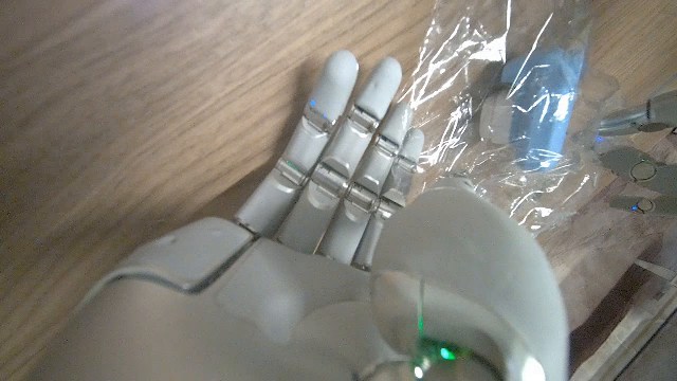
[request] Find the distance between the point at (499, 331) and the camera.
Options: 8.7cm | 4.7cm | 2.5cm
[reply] 4.7cm
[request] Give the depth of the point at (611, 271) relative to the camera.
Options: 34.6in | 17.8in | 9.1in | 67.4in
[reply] 17.8in
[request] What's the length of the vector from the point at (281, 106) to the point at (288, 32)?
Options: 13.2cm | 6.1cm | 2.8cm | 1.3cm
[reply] 2.8cm
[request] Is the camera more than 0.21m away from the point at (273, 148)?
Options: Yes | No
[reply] No
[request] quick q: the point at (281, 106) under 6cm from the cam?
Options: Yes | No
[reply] No
